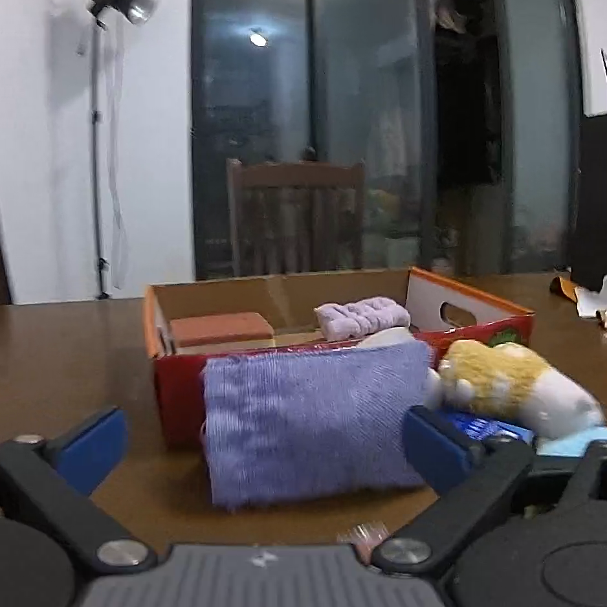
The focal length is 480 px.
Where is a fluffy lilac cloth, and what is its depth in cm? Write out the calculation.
Pixel: (298, 426)
Endpoints: (313, 350), (325, 496)
Apparent span = √((325 − 313)² + (496 − 350)²) = 146 px
Real span ≈ 8.7 cm
Depth = focal length × real span / apparent span = 480 × 8.7 / 146 = 28.6 cm
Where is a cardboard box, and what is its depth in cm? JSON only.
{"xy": [446, 309], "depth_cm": 52.1}
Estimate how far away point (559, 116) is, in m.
2.328
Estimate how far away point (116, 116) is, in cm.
182.9
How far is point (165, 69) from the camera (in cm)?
183.3
